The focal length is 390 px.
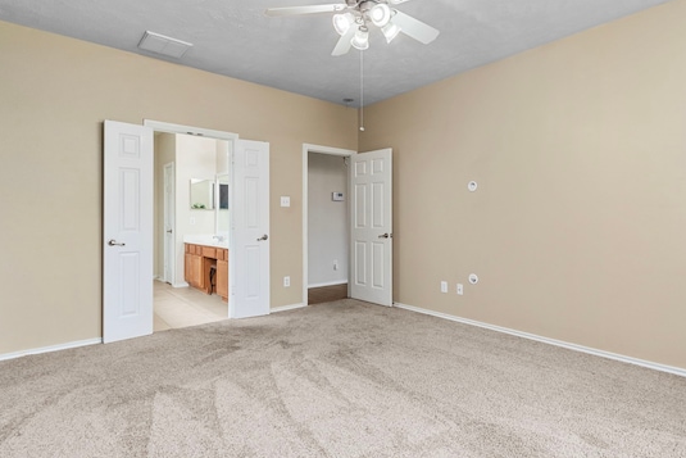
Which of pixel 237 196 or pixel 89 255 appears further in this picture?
pixel 237 196

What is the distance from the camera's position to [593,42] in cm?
314

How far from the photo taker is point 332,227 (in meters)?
6.79

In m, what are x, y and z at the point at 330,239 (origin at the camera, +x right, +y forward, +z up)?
(-0.21, 6.78, -0.17)

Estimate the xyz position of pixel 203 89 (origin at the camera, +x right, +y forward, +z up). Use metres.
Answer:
(-1.51, 4.24, 1.52)

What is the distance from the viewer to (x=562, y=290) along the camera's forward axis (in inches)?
134

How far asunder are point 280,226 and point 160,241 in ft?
11.4

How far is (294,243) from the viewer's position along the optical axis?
4.94m

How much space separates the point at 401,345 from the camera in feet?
11.4

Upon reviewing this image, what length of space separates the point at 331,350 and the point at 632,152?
116 inches

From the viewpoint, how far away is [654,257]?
9.36ft

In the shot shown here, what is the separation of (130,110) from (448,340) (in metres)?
3.75

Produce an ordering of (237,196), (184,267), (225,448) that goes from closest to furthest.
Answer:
(225,448) → (237,196) → (184,267)

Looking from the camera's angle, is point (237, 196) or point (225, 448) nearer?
point (225, 448)

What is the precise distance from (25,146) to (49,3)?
1161mm

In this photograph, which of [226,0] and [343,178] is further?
[343,178]

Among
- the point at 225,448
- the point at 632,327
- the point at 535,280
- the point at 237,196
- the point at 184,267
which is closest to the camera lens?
the point at 225,448

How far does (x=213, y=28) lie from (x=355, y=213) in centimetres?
291

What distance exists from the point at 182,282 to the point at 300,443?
531 cm

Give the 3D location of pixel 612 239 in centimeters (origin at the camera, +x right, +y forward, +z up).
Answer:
(221, 307, -8)

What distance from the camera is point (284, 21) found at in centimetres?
308

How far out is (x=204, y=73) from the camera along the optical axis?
4.24 m

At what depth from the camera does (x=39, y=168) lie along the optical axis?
3392mm
